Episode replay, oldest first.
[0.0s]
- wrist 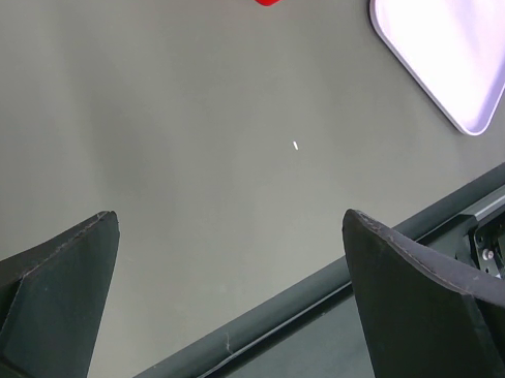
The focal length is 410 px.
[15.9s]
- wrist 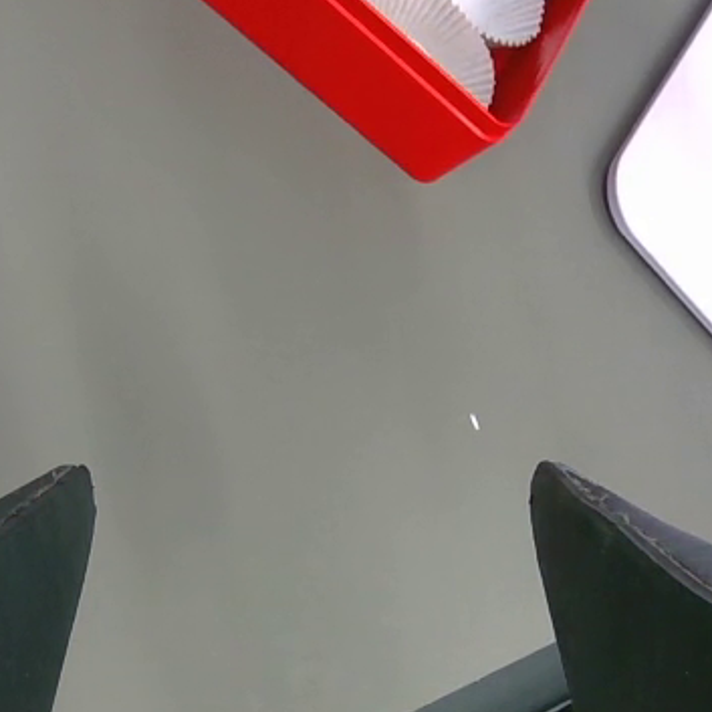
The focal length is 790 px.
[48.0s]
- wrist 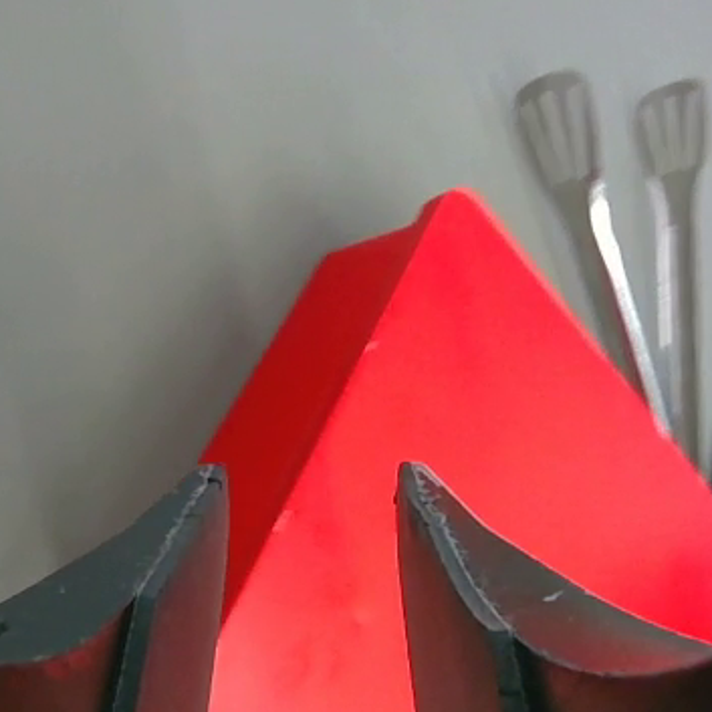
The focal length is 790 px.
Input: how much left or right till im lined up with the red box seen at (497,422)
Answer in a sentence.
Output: It comes to 6.3 cm to the right.
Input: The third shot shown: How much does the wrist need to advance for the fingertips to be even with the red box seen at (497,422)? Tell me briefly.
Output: Around 7.9 cm forward.
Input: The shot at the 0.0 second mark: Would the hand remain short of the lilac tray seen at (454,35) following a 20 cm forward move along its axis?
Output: yes
